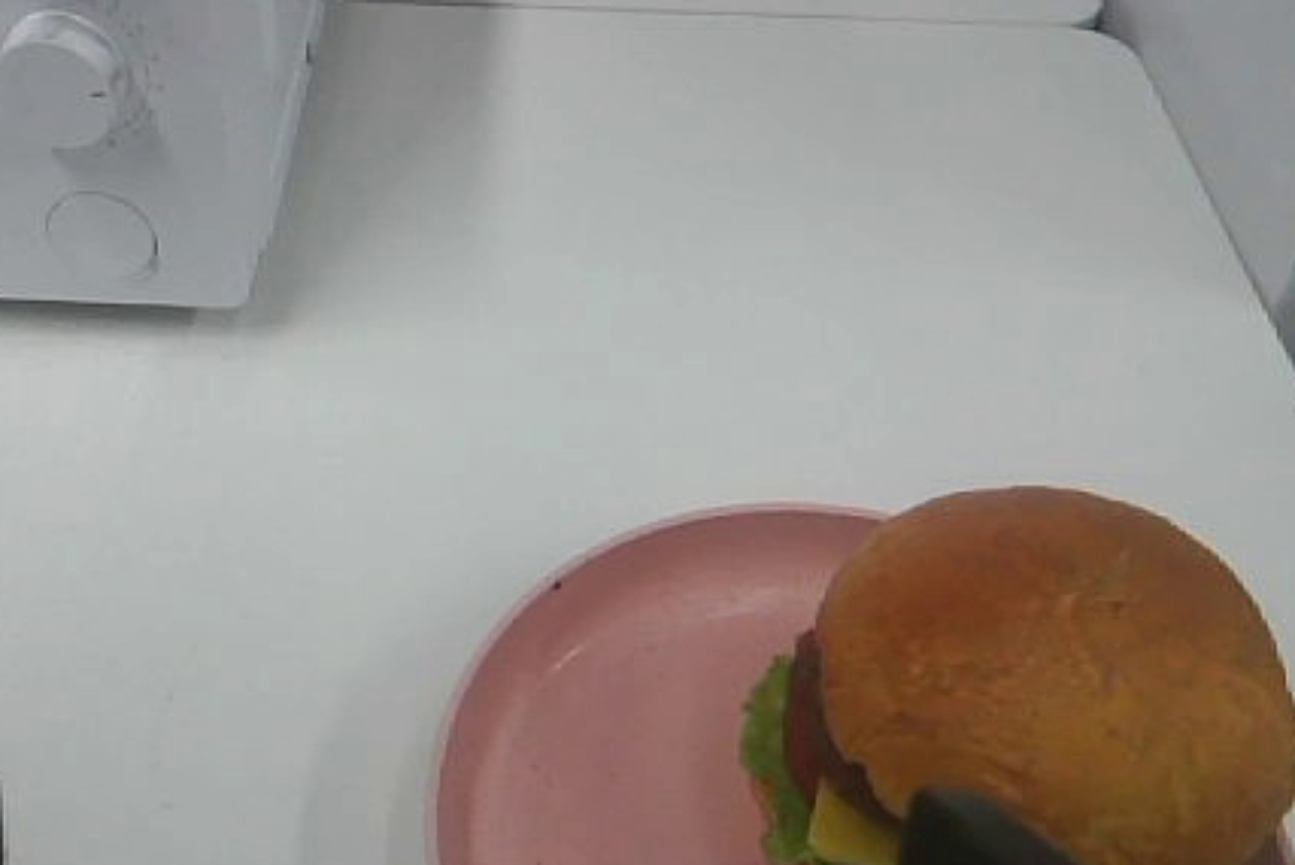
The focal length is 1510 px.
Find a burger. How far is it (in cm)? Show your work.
Location: (1056, 672)
Edges: (740, 744), (1286, 690)
Size in pixels = √((1286 - 740)² + (744 - 690)²) = 549 px
Actual size ≈ 12.1 cm
Distance from the camera = focal length · actual size / size in pixels = 1510 · 12.1 / 549 = 33.3 cm
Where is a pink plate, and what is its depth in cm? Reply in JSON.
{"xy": [602, 790], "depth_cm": 39.3}
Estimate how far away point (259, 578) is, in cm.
44.6
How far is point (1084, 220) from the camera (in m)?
0.571
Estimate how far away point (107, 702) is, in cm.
41.5
